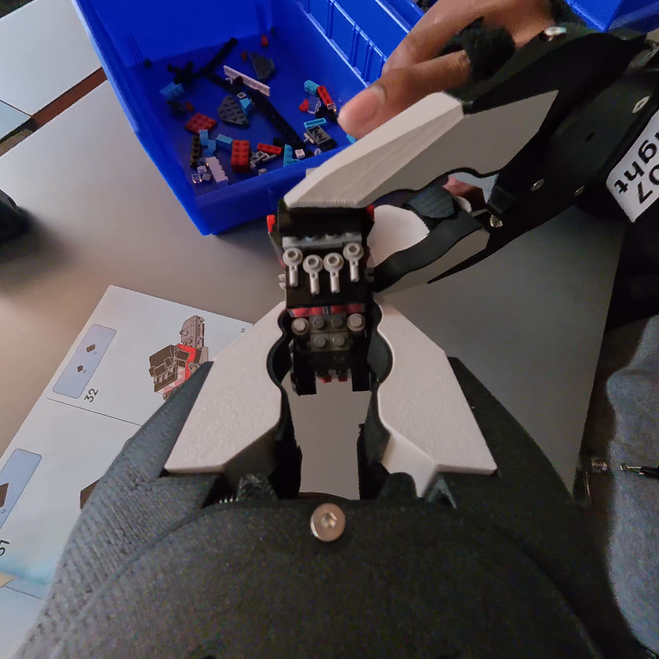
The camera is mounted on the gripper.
Question: Which is further off, pixel [278, 163] or pixel [203, 284]?
Answer: Pixel [278, 163]

Question: Tell me the distance from the camera to pixel [228, 456].
Answer: ~6.5cm

Question: Which of pixel [603, 293] and pixel [456, 370] is at the front, depth-wise?
Answer: Pixel [456, 370]

Question: Range to pixel [374, 260]?
Answer: ~17.1cm

Question: Estimate how far pixel [203, 284] lies from pixel [456, 370] in the physical scene.
Answer: ~22.1cm

Question: What distance is there between pixel [228, 456] and pixel [603, 293]?
Answer: ~35.1cm

Question: How far does the camera sit from pixel [133, 402]?
Answer: ~20.6cm

Question: For the log: distance between pixel [133, 402] and pixel [374, 260]?
Answer: ~19.9cm

